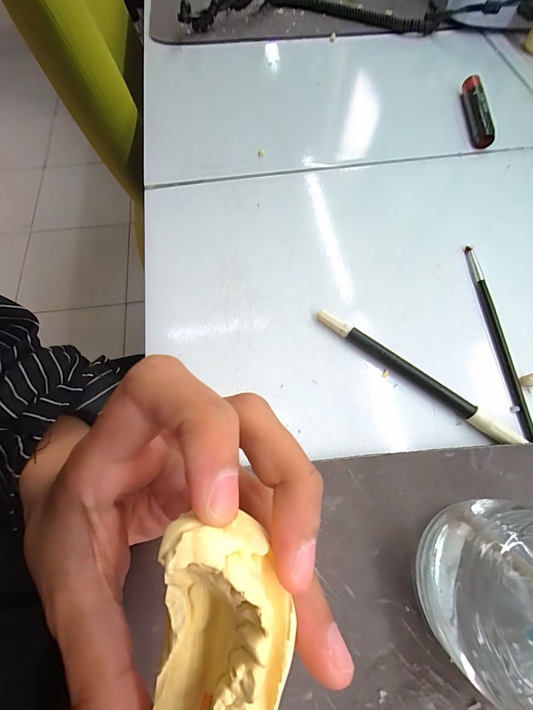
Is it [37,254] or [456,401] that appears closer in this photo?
[456,401]

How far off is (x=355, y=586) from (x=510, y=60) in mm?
535

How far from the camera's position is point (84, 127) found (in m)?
0.372

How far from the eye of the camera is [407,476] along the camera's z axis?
0.163 m

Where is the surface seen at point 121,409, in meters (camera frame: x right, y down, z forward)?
(-0.038, 0.014, 0.078)

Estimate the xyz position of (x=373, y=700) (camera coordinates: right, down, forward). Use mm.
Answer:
(47, 151, 131)

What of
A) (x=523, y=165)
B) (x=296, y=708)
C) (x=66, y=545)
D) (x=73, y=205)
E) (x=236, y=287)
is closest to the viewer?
(x=66, y=545)

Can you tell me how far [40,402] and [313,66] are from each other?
938mm

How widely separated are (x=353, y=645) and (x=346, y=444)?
0.090 m

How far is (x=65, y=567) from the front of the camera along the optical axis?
3.86 inches

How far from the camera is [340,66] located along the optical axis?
782mm

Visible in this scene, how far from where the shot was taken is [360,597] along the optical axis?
14.5 centimetres

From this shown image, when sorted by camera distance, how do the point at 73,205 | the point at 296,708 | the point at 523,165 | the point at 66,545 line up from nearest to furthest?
the point at 66,545 → the point at 296,708 → the point at 523,165 → the point at 73,205

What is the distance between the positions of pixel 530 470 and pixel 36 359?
332 millimetres

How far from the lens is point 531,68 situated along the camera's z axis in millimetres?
330

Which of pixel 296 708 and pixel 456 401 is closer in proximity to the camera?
pixel 296 708

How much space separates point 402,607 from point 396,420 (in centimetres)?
9.0

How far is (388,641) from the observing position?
139 millimetres

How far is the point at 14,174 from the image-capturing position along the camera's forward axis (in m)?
1.361

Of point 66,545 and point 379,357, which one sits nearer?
point 66,545

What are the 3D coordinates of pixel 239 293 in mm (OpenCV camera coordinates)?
(-19, -43, 210)

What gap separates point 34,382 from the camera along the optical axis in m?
0.224

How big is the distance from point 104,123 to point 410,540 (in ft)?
1.574
